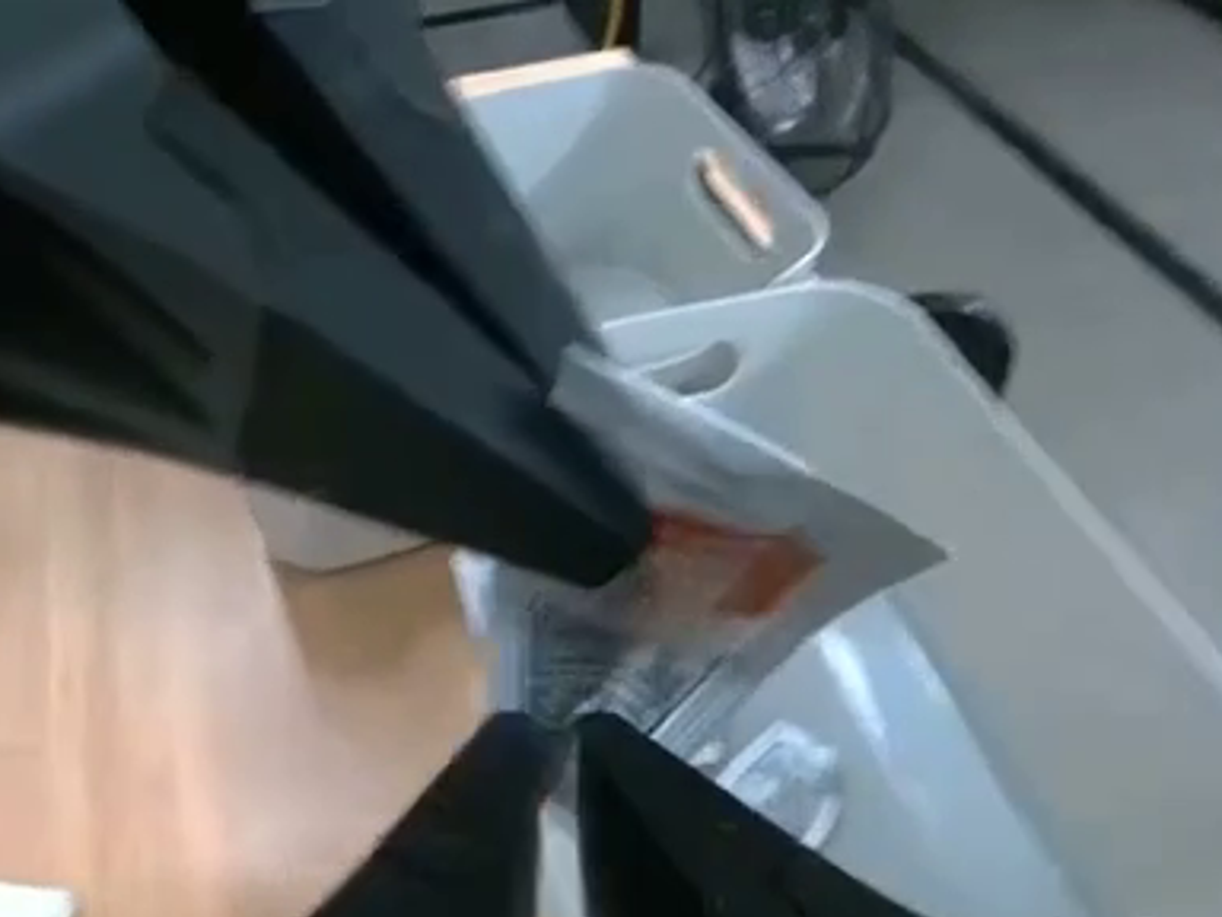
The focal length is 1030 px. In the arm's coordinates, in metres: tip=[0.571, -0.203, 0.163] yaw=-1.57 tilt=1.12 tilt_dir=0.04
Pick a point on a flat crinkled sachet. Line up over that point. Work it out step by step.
Flat crinkled sachet: pixel (720, 574)
Spot straight below the gripper: (567, 747)
Error right in the picture: about 0.015 m
Error up in the picture: about 0.004 m
Picture right, in the arm's axes = (cos(yaw), sin(yaw)) = (cos(-1.57), sin(-1.57)) = (0.001, -1.000)
Picture up, in the arm's axes = (-sin(yaw), cos(yaw)) = (1.000, 0.001)
Move = error right * picture right + error up * picture up = 0.015 * (0.001, -1.000) + 0.004 * (1.000, 0.001) = (0.004, -0.015) m
Goal = tip + move = (0.571, -0.203) + (0.004, -0.015) = (0.575, -0.218) m
Length of the move = sqrt(0.004^2 + (-0.015)^2) = 0.016 m
Lined up already (within 0.02 m)? 0.016 < 0.02, so yes
